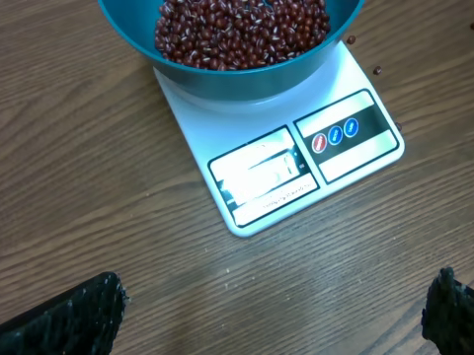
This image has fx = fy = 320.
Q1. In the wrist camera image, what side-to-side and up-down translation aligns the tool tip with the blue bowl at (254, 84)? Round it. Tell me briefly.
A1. Move 0.02 meters to the left and 0.04 meters up.

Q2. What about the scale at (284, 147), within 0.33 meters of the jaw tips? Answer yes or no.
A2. yes

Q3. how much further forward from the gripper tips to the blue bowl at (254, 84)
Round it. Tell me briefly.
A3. Approx. 0.13 meters.

